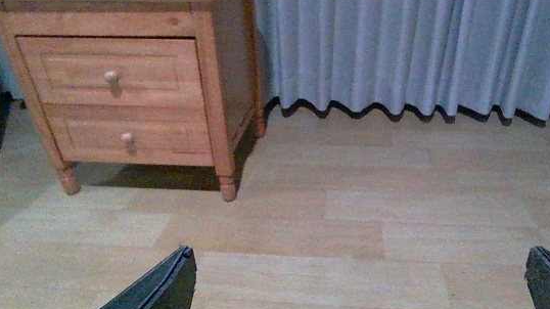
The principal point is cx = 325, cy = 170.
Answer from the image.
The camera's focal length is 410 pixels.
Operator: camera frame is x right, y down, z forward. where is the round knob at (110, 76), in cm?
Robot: -44.3, -19.5, 83.6
